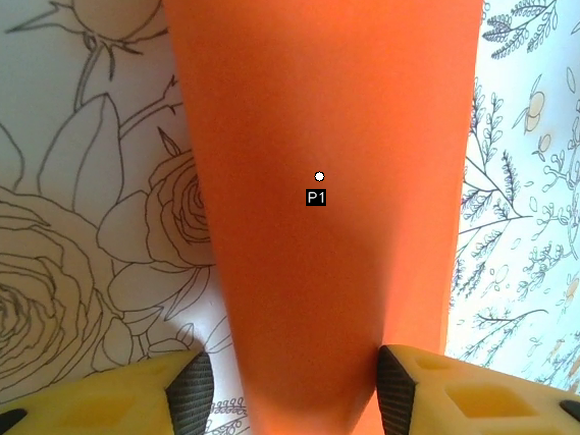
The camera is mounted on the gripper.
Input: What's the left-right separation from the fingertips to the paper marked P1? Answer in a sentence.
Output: To line the gripper up with the paper marked P1, it needs to move 6 millimeters to the right.
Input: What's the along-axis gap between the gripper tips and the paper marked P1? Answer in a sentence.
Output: Looking down the gripper's axis, the fingertips are behind the paper marked P1 by 6 millimeters.
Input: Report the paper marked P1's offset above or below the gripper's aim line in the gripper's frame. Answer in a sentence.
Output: The vertical component of the paper marked P1's offset from the gripper axis, in the wrist image, is 44 millimeters up.
